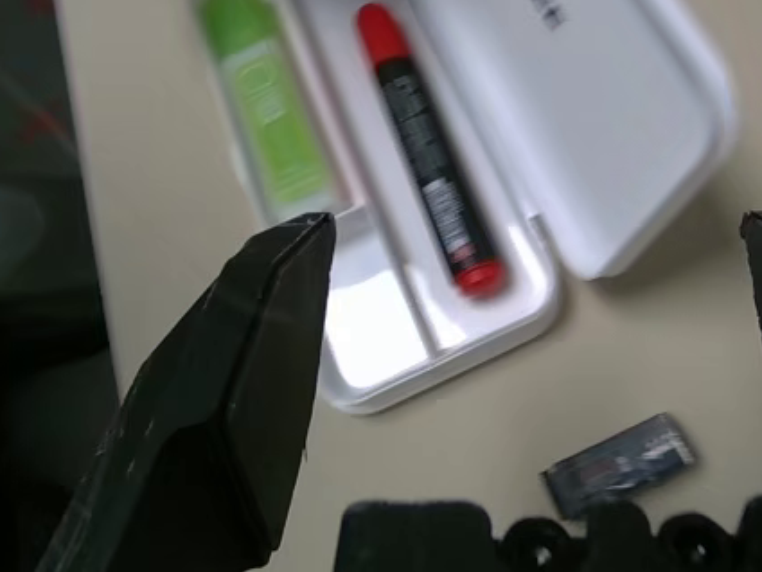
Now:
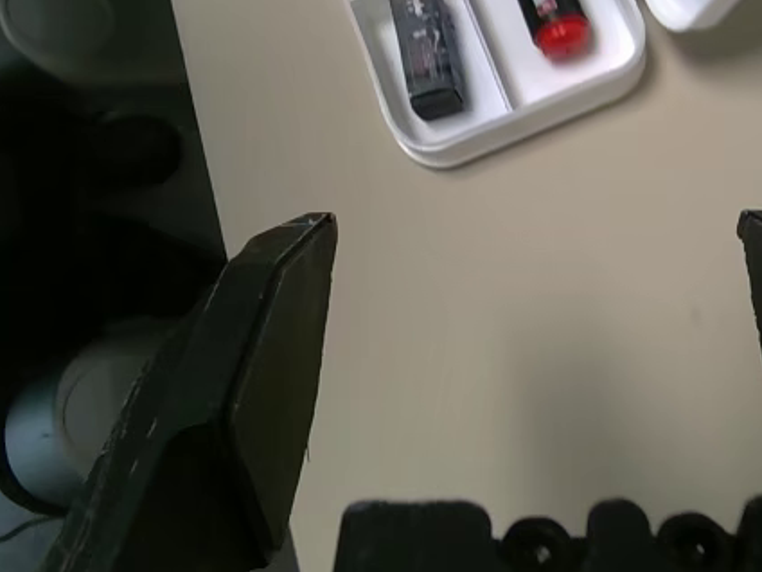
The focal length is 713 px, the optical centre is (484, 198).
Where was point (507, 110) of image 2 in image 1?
[429, 355]
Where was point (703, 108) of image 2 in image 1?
[619, 343]
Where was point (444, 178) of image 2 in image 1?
[369, 423]
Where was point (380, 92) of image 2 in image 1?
hidden
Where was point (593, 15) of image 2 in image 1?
[509, 254]
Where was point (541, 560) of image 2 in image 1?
on the gripper
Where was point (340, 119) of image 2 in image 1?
hidden
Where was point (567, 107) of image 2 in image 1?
[487, 348]
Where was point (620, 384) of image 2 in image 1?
out of view
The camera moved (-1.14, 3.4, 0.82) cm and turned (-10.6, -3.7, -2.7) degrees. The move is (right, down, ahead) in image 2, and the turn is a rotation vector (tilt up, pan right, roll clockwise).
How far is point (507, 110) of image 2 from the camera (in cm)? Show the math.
In image 1: (429, 355)
Lens distortion: small
Without the rotation = (429, 355) rotated by (10.6, 3.7, 2.7) degrees = (472, 219)
Disparity in y = 219 − 110 = 109 px
Pixels from centre = 219 − 198 = 21 px
Depth = (focal length × move down − pixels from centre × move ahead) / disparity = (713 × 3.4 − 21 × 0.82) / 109 = (2424.2 − 17.22) / 109 = 2406.98 / 109 = 22.1 cm
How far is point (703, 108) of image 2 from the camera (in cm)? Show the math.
In image 1: (619, 343)
Lens distortion: small
Without the rotation = (619, 343) rotated by (10.6, 3.7, 2.7) degrees = (660, 217)
Disparity in y = 217 − 108 = 109 px
Pixels from centre = 217 − 198 = 19 px
Depth = (focal length × move down − pixels from centre × move ahead) / disparity = (713 × 3.4 − 19 × 0.82) / 109 = (2424.2 − 15.58) / 109 = 2408.62 / 109 = 22.1 cm
